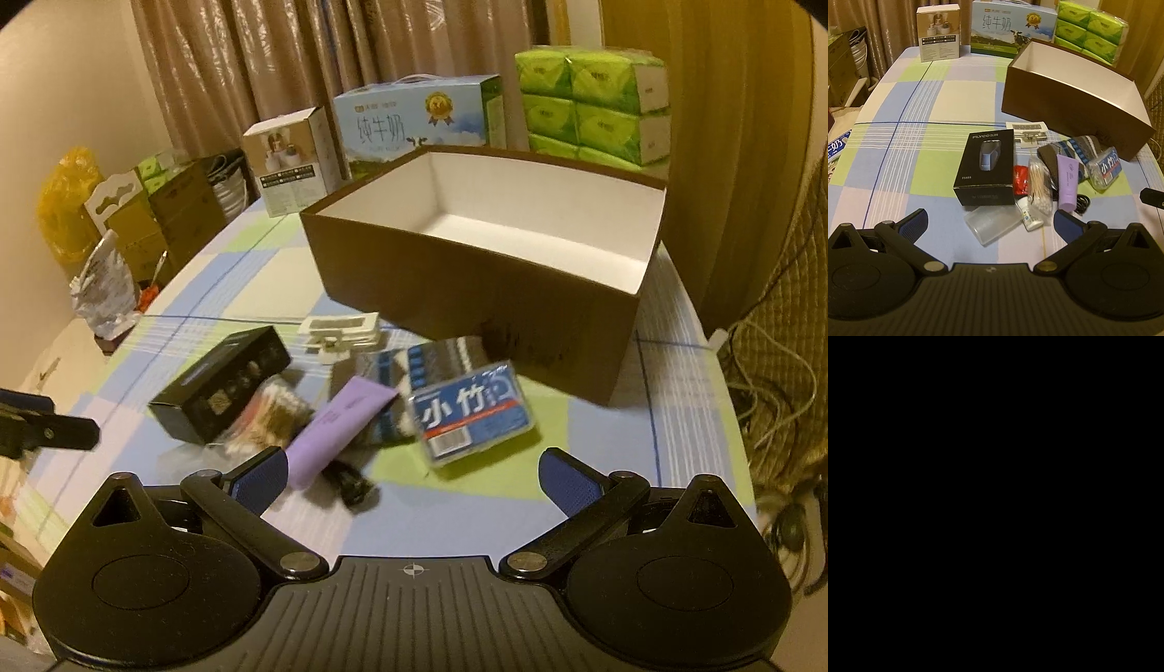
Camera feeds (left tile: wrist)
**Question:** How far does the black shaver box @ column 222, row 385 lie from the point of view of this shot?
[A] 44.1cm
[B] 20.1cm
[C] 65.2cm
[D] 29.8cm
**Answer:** D

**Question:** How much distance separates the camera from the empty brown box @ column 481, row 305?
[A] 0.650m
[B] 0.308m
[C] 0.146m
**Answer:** B

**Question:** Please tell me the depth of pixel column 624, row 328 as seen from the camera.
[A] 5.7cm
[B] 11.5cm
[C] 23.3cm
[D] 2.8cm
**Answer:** C

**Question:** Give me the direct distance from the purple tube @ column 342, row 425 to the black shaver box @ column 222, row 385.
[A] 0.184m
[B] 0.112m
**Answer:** B

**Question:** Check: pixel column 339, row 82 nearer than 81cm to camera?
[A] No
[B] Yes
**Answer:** A

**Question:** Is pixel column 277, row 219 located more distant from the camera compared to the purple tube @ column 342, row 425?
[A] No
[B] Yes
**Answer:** B

